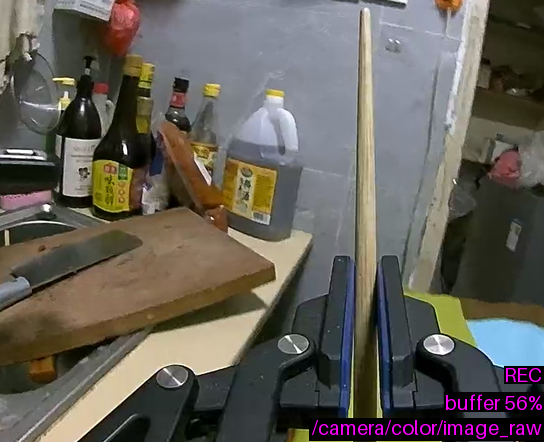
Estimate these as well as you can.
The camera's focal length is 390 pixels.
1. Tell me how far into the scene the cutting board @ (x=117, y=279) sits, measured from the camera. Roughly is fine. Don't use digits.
Three hundred ninety-four millimetres
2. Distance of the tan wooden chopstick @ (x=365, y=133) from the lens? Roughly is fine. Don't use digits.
One hundred forty-four millimetres
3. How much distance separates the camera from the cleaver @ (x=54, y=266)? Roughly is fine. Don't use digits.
Four hundred millimetres
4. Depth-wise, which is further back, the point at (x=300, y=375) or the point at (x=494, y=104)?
The point at (x=494, y=104)
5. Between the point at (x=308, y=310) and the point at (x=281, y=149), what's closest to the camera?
The point at (x=308, y=310)
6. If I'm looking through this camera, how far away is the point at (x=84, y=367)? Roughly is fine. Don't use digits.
Two hundred eighty-six millimetres
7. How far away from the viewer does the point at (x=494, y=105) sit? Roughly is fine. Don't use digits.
One thousand seven hundred fourteen millimetres
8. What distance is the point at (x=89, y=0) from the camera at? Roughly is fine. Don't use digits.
Five hundred eighty-one millimetres
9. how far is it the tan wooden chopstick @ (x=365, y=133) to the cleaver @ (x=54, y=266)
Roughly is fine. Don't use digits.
Three hundred ninety-eight millimetres
